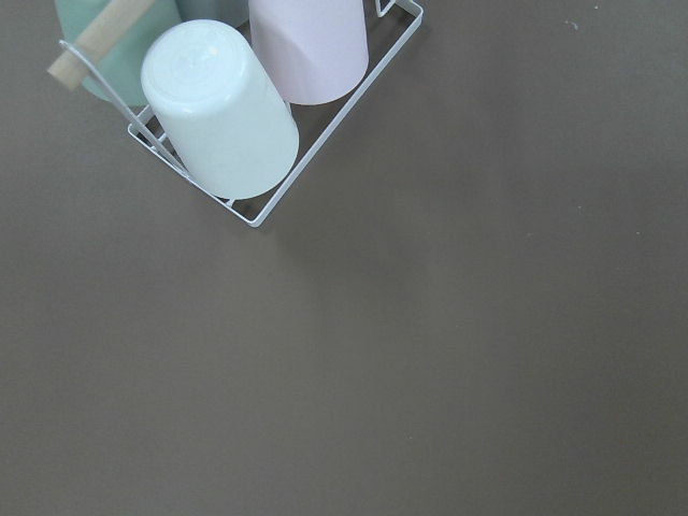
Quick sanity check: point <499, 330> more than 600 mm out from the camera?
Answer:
No.
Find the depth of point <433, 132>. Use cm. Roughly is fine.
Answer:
About 41 cm.
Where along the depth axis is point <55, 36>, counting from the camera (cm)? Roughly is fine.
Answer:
About 41 cm.
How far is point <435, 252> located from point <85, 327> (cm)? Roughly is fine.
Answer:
About 27 cm.
